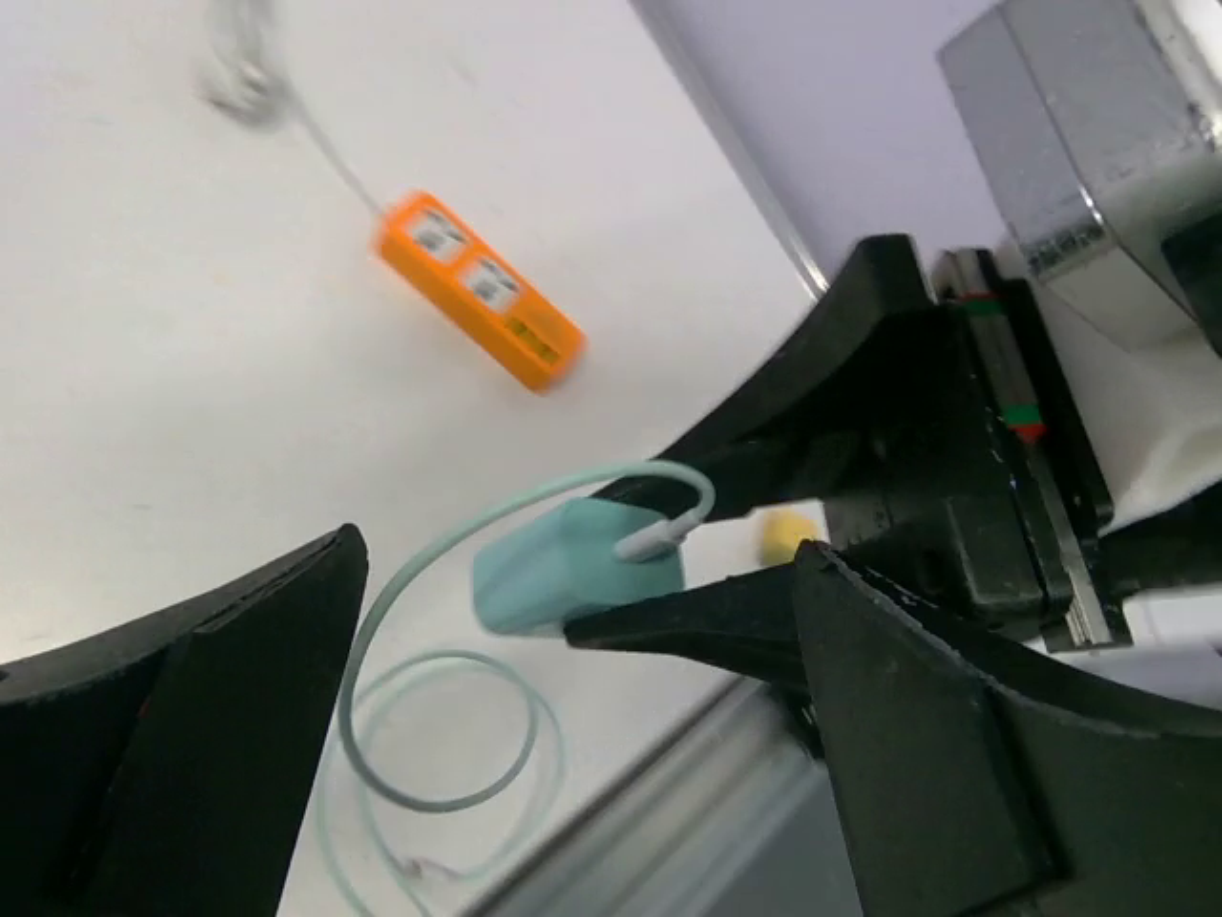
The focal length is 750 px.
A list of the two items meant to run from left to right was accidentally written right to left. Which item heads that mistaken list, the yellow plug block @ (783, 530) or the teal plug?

The yellow plug block.

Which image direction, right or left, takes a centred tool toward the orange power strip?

Left.

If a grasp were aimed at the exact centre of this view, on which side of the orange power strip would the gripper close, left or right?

Right.

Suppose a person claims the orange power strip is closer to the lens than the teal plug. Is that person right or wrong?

Wrong.

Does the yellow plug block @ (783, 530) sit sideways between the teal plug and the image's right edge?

Yes.

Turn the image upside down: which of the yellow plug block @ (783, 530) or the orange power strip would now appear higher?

The yellow plug block.

